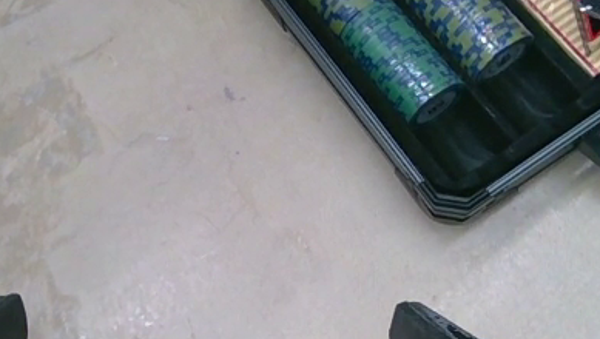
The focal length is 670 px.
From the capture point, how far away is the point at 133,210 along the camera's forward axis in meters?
0.44

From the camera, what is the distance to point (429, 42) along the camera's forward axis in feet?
1.33

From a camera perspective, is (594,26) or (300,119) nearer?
(594,26)

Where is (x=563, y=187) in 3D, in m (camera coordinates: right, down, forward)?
(0.149, 0.011, 0.393)

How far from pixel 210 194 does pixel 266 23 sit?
0.12 meters

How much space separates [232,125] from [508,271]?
192 mm

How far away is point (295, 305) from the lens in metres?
0.40

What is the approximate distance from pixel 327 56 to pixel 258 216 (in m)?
0.11

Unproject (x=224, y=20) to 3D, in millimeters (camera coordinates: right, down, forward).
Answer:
(-53, -102, 460)

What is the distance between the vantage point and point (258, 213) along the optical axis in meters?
0.42

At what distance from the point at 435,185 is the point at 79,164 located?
243 mm

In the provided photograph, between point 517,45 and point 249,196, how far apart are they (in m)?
0.18

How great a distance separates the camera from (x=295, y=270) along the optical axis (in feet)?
1.34

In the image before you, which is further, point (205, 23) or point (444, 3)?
point (205, 23)

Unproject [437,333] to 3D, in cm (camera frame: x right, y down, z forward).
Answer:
(2.4, 2.9, 11.7)

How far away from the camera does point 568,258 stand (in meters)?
0.38

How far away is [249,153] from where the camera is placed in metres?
0.43

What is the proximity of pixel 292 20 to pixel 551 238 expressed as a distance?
19.3 cm

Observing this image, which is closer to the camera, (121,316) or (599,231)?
(599,231)

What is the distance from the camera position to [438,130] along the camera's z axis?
0.40 meters

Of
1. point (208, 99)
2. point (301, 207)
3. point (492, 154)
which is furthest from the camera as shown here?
point (208, 99)

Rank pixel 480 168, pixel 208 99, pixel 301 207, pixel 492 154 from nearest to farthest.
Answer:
1. pixel 480 168
2. pixel 492 154
3. pixel 301 207
4. pixel 208 99

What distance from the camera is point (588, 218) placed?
387 millimetres
